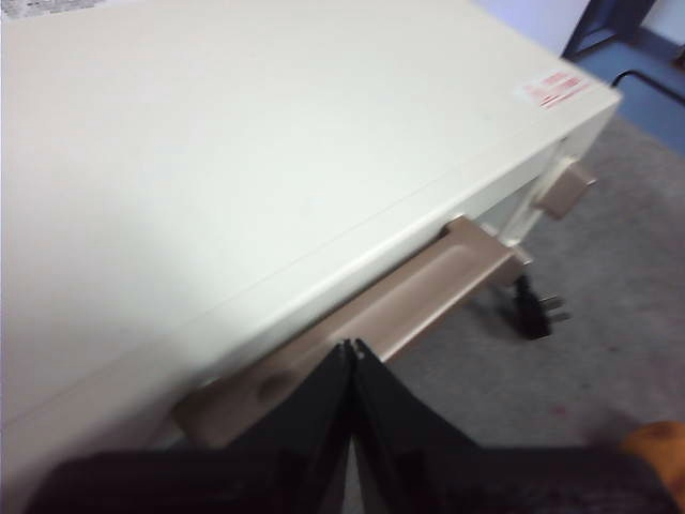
Distance from the fingertips to the cream Toshiba oven at (215, 161): 4 inches.
The bronze handle at (428, 290) is positioned to the gripper's right.
The bronze handle at (428, 290) is at a depth of 7 inches.
